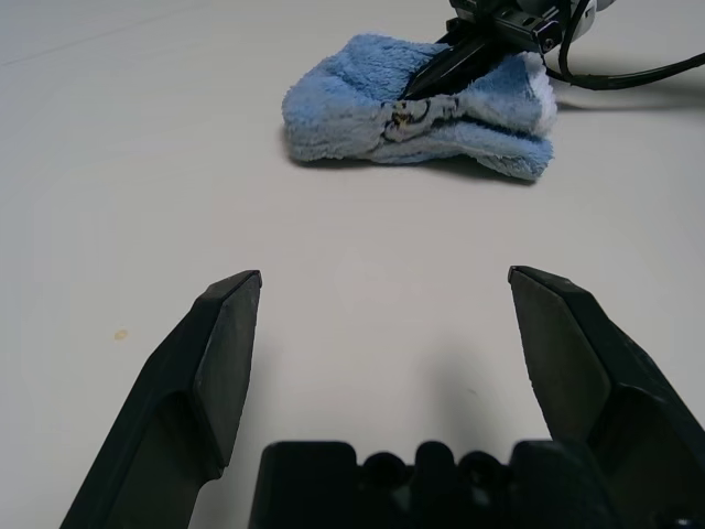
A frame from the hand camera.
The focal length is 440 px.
**Question:** If I'm looking through this camera, how far away is pixel (209,454)?
**Answer:** 8.7cm.

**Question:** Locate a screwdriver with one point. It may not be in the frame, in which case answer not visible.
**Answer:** not visible

**Question:** Find a rag. Give the pixel, then the depth in centimeters. It may not be in the frame, in which case answer not visible.
**Answer:** (419,110), 25.5cm

